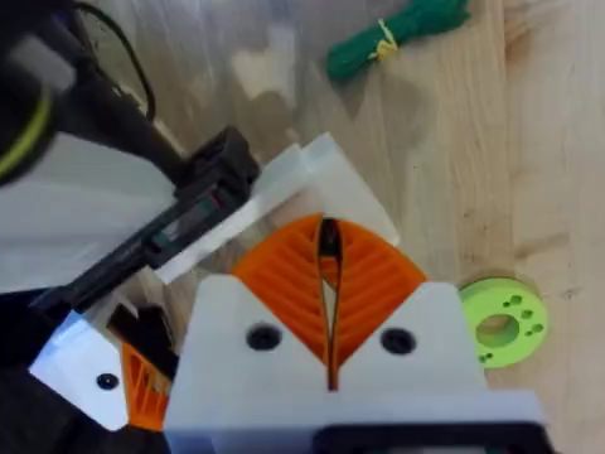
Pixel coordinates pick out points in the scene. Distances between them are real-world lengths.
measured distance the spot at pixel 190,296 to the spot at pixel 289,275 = 283 mm
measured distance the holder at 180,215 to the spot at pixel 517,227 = 311 mm
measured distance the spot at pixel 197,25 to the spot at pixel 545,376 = 448 mm
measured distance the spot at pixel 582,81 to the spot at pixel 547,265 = 157 mm
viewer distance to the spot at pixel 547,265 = 399 mm
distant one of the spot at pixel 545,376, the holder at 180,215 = The spot at pixel 545,376
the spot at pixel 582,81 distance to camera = 333 mm
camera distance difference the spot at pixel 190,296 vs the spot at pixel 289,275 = 262 mm
